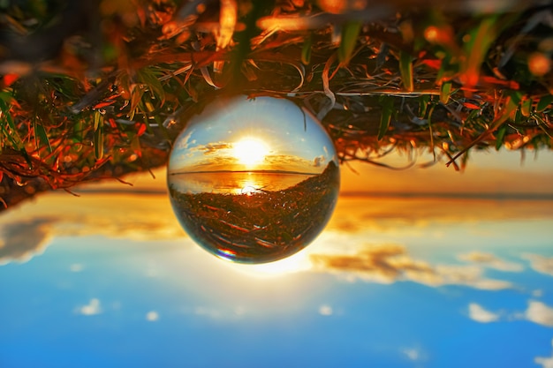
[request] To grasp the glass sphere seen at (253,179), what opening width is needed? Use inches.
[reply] Edge to edge, the glass sphere seen at (253,179) spans 3.1 in.
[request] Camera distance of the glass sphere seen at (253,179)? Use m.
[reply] Seen from the camera, the glass sphere seen at (253,179) lies at a depth of 0.276 m.
